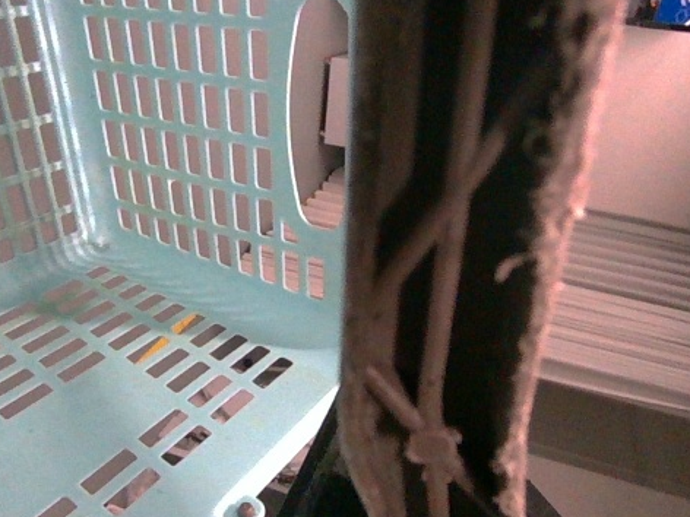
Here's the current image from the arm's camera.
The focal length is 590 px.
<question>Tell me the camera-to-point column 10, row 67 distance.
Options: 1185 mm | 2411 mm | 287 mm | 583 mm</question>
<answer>287 mm</answer>
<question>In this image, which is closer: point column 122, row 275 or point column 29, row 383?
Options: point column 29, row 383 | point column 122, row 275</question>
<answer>point column 29, row 383</answer>
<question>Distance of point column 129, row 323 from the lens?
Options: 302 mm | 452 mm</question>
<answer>302 mm</answer>
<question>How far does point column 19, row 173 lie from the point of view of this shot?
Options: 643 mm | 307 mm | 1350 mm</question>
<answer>307 mm</answer>
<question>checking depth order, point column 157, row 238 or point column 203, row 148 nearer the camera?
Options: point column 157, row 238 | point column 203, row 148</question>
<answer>point column 203, row 148</answer>
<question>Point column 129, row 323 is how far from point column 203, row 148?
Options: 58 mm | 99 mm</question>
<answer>99 mm</answer>
